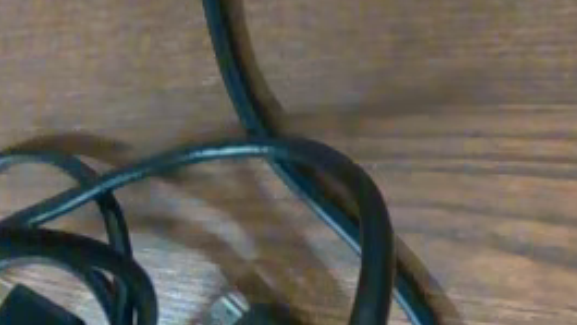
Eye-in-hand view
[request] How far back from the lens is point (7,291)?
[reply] Approx. 7.2 in
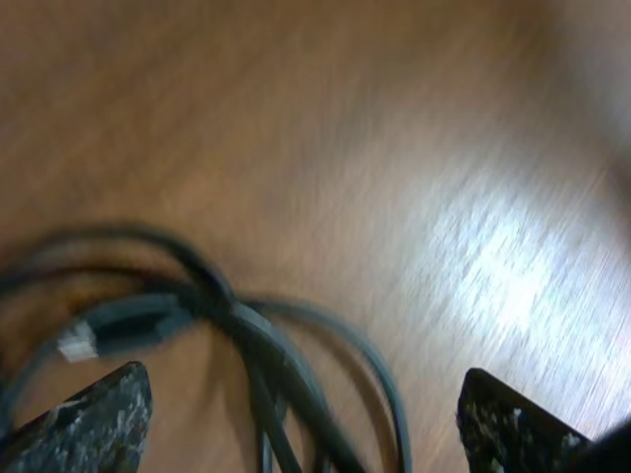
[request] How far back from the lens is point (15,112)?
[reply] Approx. 5.8 in
